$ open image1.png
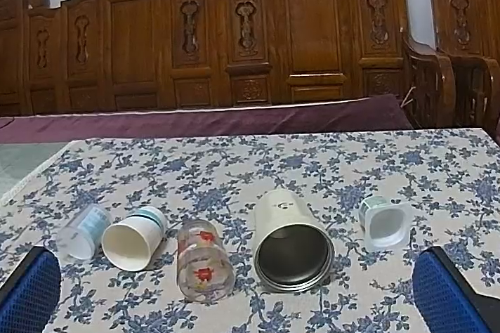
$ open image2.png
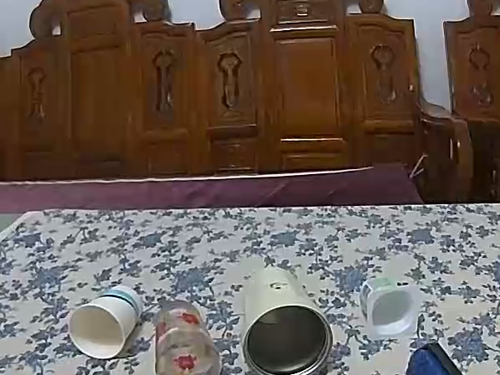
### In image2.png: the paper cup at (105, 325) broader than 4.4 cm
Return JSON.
{"value": true}

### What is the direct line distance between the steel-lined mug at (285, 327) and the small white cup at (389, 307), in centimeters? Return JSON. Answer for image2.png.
{"value_cm": 12.9}

